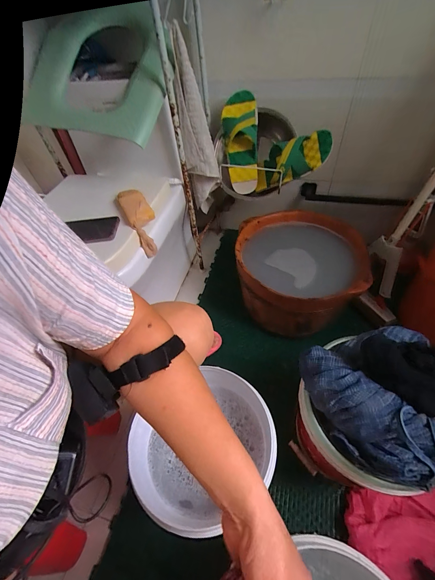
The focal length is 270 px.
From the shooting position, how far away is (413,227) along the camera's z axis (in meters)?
0.739

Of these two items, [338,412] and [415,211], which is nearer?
[338,412]

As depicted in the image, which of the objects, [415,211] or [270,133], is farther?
[270,133]

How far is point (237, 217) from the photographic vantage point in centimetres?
110.9

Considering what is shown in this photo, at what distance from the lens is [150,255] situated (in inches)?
25.87

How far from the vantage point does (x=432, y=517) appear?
0.517 m

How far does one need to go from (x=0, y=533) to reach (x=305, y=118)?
1.064m

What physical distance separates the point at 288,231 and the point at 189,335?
0.628 metres

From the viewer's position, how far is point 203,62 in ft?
2.366

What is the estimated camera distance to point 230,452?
0.878 ft

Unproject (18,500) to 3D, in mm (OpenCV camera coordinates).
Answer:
(-170, 180, 231)

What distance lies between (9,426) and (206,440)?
0.172m

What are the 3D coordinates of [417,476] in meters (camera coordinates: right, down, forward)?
(0.281, 0.262, 0.381)

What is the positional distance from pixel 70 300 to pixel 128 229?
0.415m

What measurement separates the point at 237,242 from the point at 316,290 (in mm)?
268

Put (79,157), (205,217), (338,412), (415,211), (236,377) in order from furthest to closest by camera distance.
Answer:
(205,217) > (79,157) > (415,211) > (236,377) > (338,412)

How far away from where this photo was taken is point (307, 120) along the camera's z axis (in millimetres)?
860

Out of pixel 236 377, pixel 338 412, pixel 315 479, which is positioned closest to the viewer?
pixel 338 412

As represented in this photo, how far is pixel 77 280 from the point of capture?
233mm

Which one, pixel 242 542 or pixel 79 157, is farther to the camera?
pixel 79 157

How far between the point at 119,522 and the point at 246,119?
1.026 meters

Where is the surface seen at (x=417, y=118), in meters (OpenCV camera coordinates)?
(0.586, -0.503, 0.794)

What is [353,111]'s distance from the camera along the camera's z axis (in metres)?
0.822
